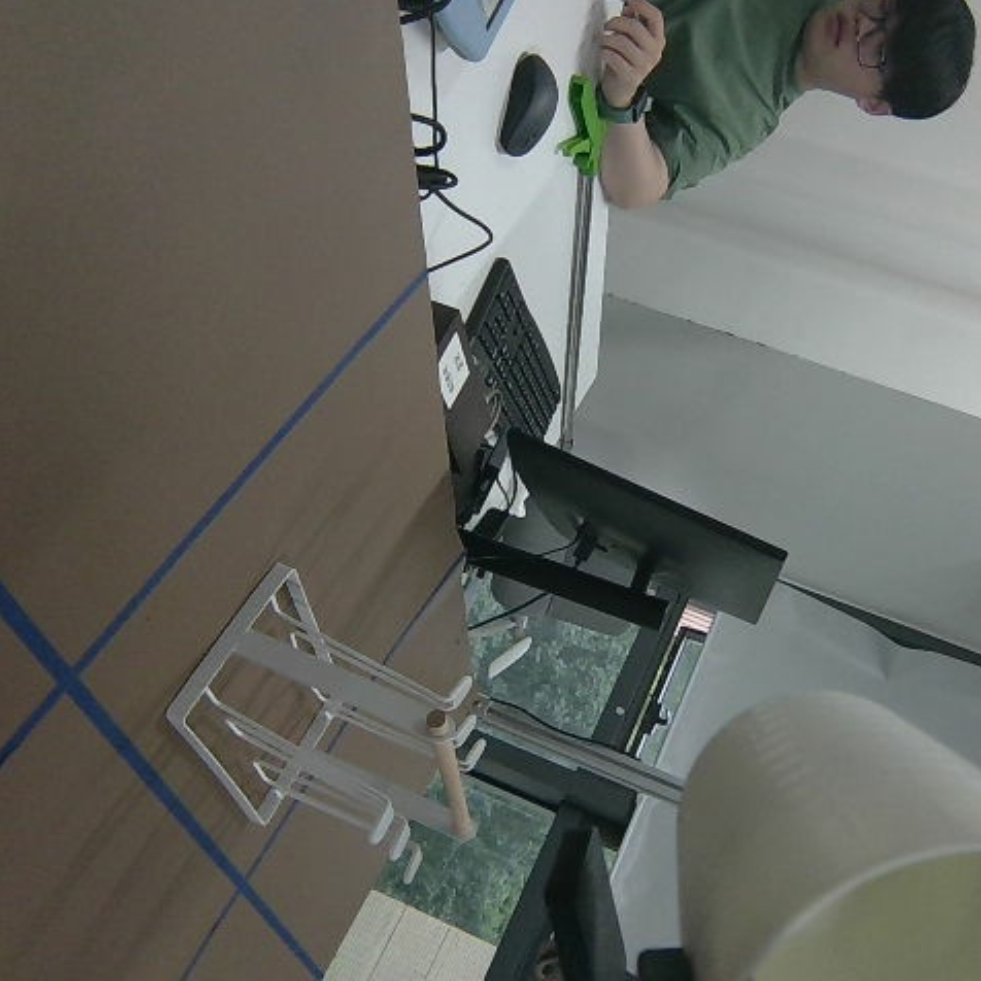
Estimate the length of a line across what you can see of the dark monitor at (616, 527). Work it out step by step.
Actual size ≈ 30.9 cm
Edges: (528, 487), (767, 595)
Apparent size = √((767 - 528)² + (595 - 487)²) = 262 px
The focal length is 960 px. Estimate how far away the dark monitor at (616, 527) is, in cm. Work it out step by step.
Depth = focal length × actual size / apparent size = 960 × 30.9 / 262 = 113.2 cm
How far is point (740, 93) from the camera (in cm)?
153.6
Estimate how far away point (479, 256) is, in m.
1.112
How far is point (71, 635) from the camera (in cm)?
51.6
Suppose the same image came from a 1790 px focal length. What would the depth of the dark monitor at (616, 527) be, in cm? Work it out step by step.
Depth = focal length × actual size / apparent size = 1790 × 30.9 / 262 = 211.1 cm
